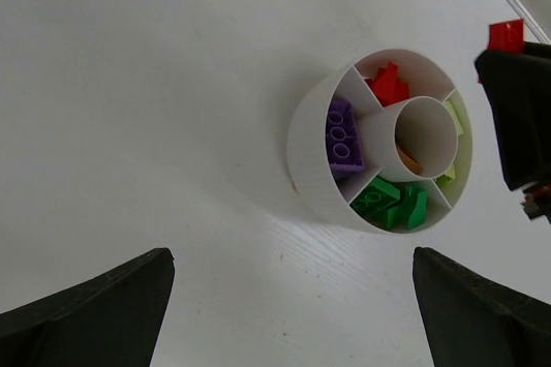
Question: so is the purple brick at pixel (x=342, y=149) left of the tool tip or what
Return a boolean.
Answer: false

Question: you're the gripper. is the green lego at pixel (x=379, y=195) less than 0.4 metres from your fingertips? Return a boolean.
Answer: true

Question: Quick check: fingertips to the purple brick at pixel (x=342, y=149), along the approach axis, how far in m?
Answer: ~0.153 metres

